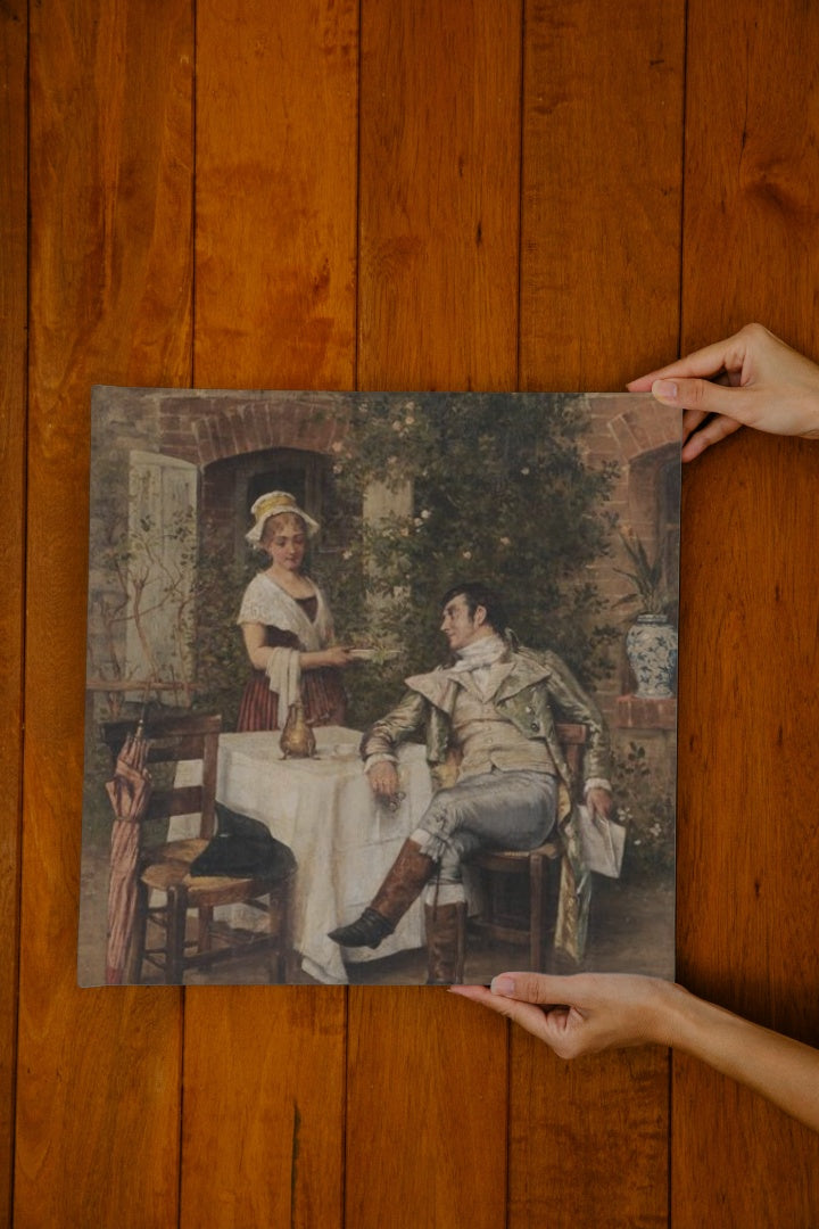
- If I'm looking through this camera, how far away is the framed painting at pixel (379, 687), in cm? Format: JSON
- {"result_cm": 91.3}
